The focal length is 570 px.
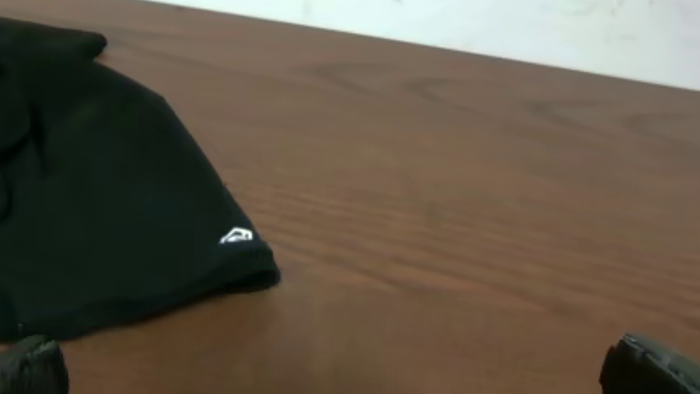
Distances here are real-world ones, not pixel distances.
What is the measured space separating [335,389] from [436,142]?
23.3cm

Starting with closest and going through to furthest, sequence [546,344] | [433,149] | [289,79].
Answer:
1. [546,344]
2. [433,149]
3. [289,79]

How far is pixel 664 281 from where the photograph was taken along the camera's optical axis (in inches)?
14.10

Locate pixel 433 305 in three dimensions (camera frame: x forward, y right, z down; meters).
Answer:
(0.312, 0.045, 0.058)

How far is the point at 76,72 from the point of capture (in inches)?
15.58

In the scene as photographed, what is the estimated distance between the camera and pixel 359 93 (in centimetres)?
48.9

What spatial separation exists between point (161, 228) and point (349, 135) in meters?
0.18

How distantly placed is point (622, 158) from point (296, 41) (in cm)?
31.3

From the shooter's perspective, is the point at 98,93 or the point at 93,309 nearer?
the point at 93,309

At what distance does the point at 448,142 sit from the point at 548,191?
3.26 inches

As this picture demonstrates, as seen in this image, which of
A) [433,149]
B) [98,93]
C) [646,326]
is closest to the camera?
[646,326]

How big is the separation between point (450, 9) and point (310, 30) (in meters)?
0.15

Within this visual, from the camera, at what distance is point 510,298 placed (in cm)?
32.6

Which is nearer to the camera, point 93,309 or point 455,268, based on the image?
point 93,309

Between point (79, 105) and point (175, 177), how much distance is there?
3.95 inches

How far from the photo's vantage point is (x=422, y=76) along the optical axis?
0.53 m

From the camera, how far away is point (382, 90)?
498 mm

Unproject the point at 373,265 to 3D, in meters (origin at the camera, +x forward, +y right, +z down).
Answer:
(0.329, 0.013, 0.039)

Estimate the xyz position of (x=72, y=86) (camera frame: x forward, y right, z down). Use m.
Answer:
(0.384, -0.192, -0.076)

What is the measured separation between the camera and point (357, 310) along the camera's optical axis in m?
0.30

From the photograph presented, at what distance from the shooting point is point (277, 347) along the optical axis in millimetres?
276

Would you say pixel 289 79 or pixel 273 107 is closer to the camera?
pixel 273 107

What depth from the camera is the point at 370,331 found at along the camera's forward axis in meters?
0.29
